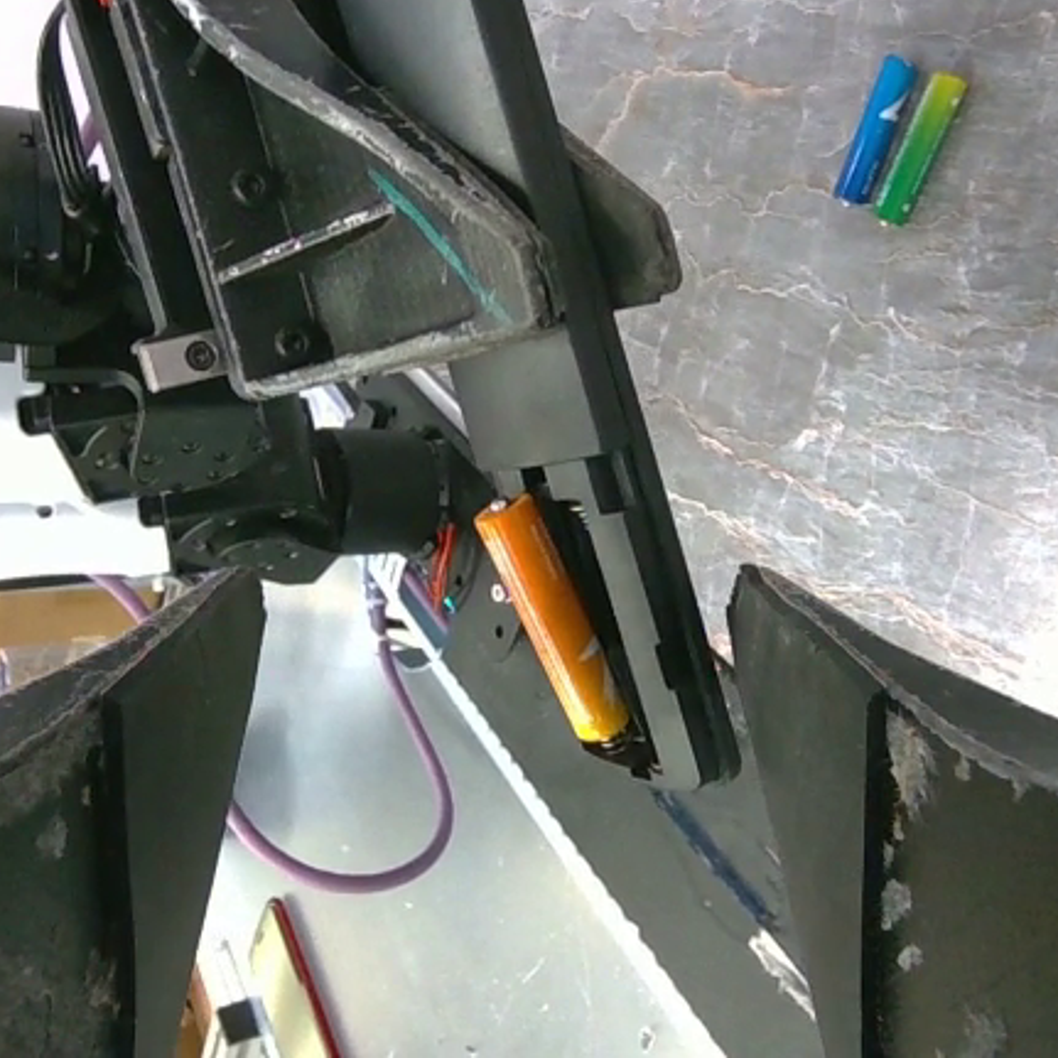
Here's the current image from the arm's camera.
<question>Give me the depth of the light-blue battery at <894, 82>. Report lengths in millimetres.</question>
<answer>About 282 millimetres</answer>
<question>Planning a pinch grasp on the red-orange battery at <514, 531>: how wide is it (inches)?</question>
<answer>About 0.4 inches</answer>
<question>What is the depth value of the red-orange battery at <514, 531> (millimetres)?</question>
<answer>About 155 millimetres</answer>
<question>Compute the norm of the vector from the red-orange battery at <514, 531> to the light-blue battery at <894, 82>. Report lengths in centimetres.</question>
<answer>About 21.1 centimetres</answer>
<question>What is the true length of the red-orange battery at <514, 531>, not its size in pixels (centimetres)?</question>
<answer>About 4.4 centimetres</answer>
